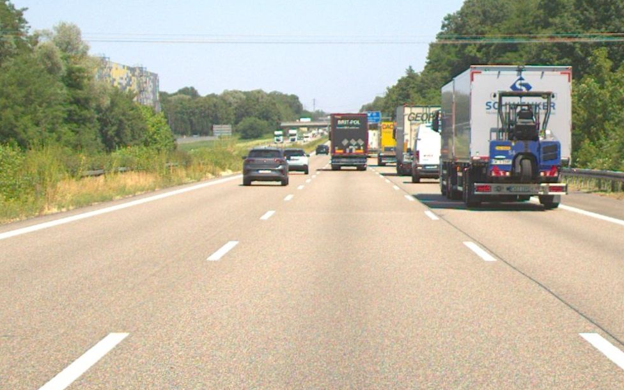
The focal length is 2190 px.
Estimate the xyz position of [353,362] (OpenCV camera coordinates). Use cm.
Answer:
(30, 119, 1561)

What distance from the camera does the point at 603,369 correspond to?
14.9 m

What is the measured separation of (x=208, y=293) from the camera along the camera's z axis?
908 inches

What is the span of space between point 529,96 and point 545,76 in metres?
0.63

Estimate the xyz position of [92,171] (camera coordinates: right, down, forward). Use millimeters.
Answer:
(-6468, -708, 64811)

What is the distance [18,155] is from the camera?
5058cm

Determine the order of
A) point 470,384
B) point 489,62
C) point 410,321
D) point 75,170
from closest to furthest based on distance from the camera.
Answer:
point 470,384 → point 410,321 → point 489,62 → point 75,170

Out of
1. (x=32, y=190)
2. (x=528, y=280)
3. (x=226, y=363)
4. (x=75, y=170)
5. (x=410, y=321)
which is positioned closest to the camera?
(x=226, y=363)

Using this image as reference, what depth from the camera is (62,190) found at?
1958 inches

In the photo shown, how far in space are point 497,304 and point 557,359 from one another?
521 centimetres

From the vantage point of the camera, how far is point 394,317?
19.7m

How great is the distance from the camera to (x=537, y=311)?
2054 centimetres

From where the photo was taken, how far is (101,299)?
21.7m

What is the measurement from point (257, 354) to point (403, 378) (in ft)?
6.32

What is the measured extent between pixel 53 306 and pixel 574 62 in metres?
34.6

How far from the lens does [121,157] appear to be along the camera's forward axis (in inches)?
2947

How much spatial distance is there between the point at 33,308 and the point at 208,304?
1647 mm

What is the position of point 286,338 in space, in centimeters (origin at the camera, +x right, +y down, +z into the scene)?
(-20, 114, 1756)

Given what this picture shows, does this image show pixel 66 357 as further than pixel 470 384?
Yes

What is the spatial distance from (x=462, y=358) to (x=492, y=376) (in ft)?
4.37

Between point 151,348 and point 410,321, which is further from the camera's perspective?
point 410,321

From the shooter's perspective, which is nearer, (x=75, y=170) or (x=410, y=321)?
(x=410, y=321)

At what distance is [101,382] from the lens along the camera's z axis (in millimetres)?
14255
